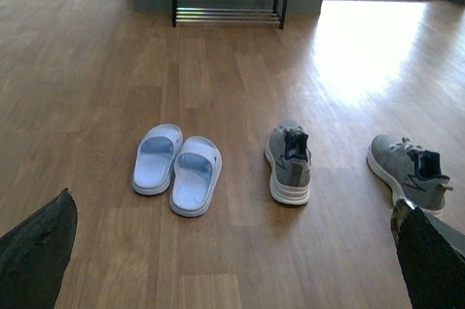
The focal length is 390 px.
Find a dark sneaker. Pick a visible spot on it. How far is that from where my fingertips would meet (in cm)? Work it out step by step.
Where the fingertips would meet: pixel (230, 207), depth ≈ 10.2 cm
Dark sneaker: pixel (405, 165), depth ≈ 81.6 cm
Forward = object depth - fingertip depth = 81.6 - 10.2 = 71.4 cm
Right of the fingertips ≈ 43.2 cm
Down from the fingertips ≈ 6.4 cm
Straight-line distance = √(forward² + right² + down²) = √(71.4² + 43.2² + 6.4²) = 83.7 cm
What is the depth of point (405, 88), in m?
1.262
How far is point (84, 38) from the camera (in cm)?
158.6
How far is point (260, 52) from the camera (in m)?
1.494
